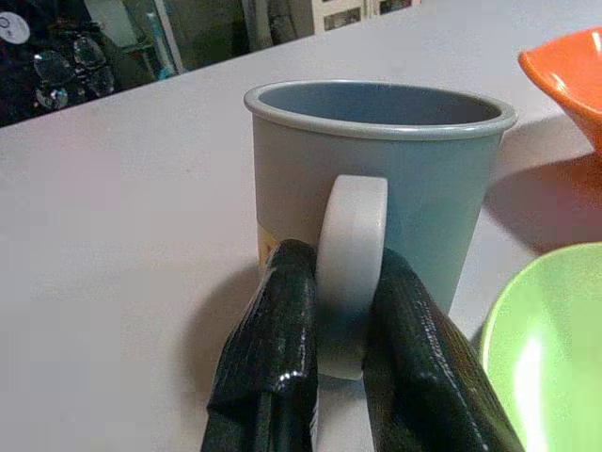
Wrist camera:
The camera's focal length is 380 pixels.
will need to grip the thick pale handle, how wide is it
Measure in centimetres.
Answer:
1.2 cm.
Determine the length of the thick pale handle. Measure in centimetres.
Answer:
4.6 cm.
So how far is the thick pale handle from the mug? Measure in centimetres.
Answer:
2.8 cm.
